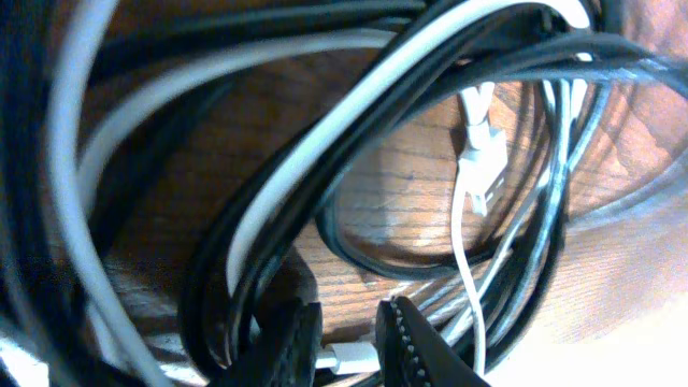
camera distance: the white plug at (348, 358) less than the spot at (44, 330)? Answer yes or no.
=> no
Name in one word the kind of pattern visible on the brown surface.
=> woodgrain
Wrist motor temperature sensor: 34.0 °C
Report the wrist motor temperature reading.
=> 34.0 °C
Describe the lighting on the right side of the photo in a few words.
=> Bright and overexposed
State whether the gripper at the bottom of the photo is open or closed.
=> The gripper is slightly open, with a gap between its dark fingers.
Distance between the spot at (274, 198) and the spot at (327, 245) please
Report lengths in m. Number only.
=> 0.02
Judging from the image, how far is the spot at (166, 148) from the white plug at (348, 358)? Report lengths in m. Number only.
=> 0.08
